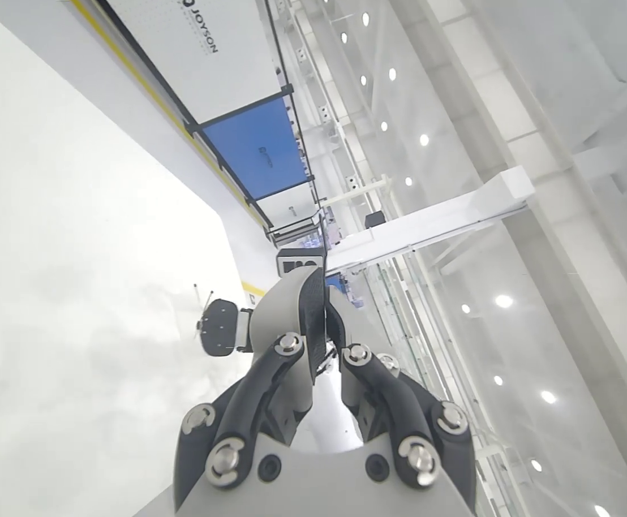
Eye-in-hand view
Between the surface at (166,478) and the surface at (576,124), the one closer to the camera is the surface at (166,478).
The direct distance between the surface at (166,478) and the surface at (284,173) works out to 3.26 metres.
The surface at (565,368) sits 2.51 metres from the camera.
